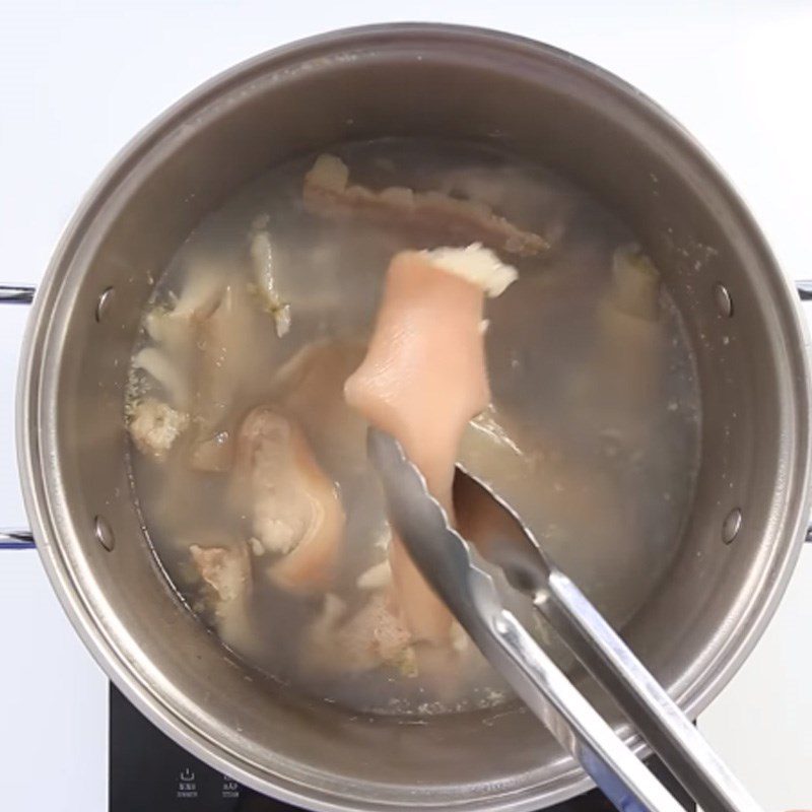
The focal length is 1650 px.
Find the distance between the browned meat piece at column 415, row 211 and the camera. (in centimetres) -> approximately 64.5 cm
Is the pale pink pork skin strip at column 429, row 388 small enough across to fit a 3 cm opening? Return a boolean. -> false
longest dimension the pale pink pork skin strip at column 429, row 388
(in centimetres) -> approximately 14.3 cm
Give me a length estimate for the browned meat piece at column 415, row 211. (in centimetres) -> approximately 9.8 cm
